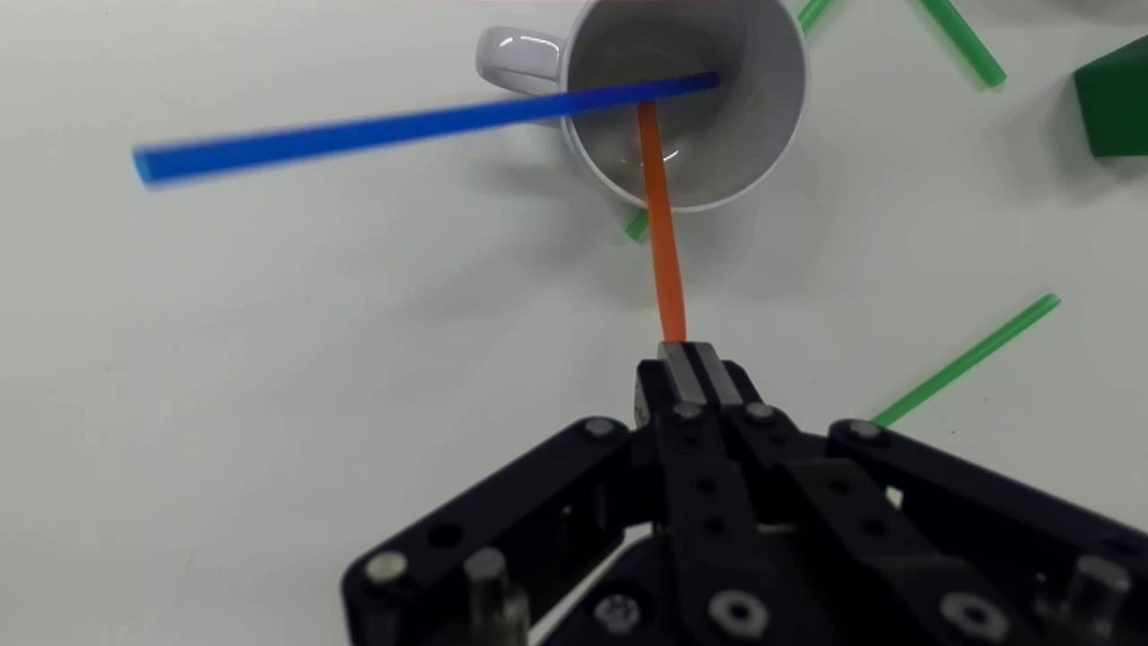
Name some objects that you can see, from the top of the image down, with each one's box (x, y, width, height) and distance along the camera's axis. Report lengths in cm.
white mug: [476, 0, 333, 213], 29.8 cm
green straw: [921, 0, 86, 87], 31.6 cm
green block: [1074, 36, 74, 121], 31.1 cm
green straw: [872, 293, 188, 134], 35.5 cm

